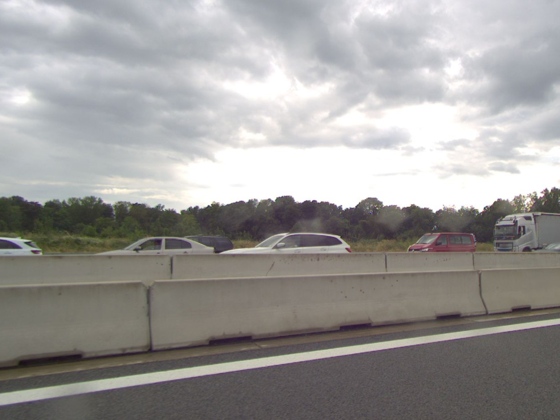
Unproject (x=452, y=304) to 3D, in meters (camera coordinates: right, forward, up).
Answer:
(3.16, 7.67, -1.66)

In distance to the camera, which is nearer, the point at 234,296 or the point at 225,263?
the point at 234,296

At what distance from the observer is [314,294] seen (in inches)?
260

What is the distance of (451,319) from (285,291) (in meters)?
3.26

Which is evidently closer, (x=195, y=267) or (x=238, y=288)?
(x=238, y=288)

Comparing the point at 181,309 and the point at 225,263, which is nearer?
the point at 181,309

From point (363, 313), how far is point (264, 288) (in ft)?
5.63

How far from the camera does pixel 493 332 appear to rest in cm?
647

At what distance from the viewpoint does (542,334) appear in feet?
19.8

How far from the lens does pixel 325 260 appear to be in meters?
11.8

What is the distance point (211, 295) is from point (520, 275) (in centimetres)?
651

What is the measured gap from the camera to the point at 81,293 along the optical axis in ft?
17.5

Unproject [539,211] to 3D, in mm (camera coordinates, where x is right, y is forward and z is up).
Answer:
(22727, 36281, -90)

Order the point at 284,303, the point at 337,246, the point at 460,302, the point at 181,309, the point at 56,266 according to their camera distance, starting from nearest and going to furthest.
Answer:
the point at 181,309
the point at 284,303
the point at 460,302
the point at 56,266
the point at 337,246

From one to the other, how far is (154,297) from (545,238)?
39653 millimetres

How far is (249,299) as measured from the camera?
6193mm

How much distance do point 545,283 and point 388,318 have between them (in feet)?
14.8

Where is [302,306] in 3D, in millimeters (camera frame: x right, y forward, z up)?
(349, 6496, -1384)

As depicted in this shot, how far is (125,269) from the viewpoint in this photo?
972 cm

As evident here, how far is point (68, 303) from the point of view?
5.27m

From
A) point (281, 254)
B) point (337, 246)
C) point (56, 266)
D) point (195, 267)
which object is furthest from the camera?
point (337, 246)

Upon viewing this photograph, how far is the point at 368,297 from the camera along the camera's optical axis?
6.98 meters

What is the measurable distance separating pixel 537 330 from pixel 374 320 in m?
2.53
